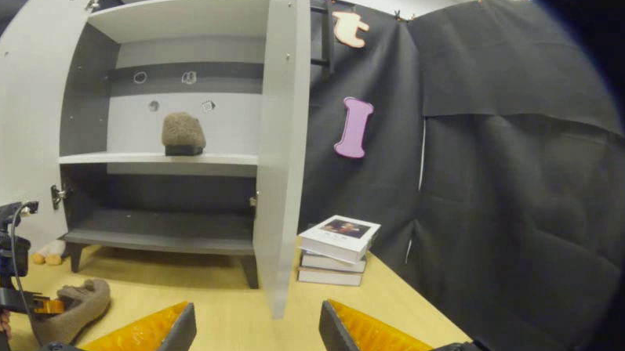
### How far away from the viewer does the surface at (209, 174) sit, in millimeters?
691 millimeters.

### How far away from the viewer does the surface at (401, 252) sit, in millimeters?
1184 millimeters.

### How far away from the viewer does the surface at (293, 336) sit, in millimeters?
347 millimeters.

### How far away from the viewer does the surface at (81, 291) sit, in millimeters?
236 millimeters.

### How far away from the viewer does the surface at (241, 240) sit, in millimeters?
489 millimeters.

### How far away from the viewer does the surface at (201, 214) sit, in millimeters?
641 millimeters.

